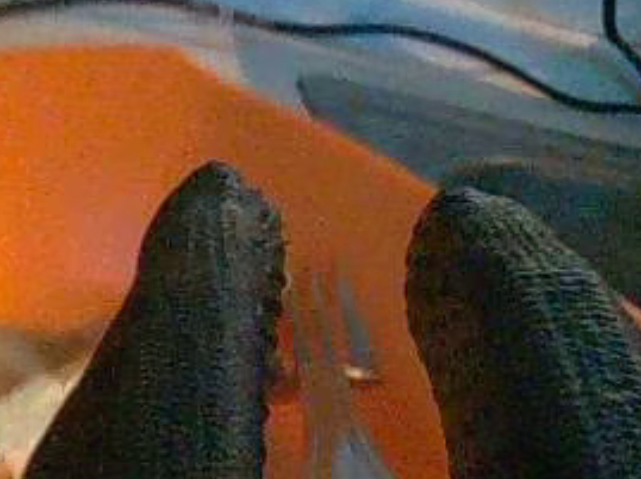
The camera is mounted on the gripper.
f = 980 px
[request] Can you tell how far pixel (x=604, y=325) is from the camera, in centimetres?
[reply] 7.4 centimetres
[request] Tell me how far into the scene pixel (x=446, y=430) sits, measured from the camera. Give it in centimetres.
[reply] 8.4 centimetres
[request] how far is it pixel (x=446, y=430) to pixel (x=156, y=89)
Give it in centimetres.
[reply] 18.8 centimetres
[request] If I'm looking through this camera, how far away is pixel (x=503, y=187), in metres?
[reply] 0.471 metres
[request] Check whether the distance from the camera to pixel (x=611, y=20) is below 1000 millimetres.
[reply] yes
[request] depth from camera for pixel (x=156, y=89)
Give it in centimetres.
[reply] 25.6 centimetres
